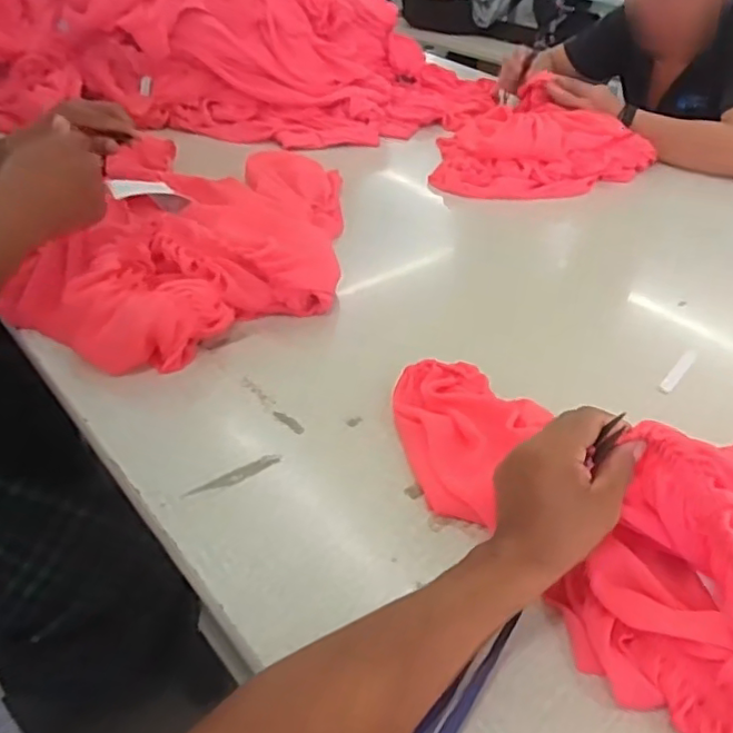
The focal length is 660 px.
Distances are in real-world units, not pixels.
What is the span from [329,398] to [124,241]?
0.28 metres

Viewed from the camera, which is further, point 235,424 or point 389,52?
point 389,52

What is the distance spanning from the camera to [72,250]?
0.73m

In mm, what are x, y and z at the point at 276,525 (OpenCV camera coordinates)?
(-65, 120, 516)

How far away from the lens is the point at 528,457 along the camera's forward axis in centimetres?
42.0

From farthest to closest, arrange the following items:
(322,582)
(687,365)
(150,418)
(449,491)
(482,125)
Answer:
(482,125) > (687,365) > (150,418) > (449,491) > (322,582)

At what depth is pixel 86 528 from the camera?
0.80 metres

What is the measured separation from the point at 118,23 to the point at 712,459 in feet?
3.49

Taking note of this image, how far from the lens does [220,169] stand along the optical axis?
1136 mm

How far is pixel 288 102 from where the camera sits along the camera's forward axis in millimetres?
1129

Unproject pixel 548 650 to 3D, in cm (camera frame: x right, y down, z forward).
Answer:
(12.2, 18.8, 43.1)

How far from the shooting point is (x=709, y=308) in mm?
769

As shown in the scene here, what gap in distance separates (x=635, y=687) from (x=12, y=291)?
624 millimetres

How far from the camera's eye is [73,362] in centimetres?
65.8

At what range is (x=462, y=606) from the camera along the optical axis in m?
0.39

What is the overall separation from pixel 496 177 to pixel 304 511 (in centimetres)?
68.0

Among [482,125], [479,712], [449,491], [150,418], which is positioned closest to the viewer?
[479,712]

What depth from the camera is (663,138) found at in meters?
1.10

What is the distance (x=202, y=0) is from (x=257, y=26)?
0.286 feet

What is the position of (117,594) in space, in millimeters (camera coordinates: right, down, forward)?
(-302, 281, 869)

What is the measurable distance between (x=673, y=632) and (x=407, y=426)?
26.3 cm

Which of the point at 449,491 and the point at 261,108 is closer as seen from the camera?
the point at 449,491

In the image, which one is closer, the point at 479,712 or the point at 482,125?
the point at 479,712
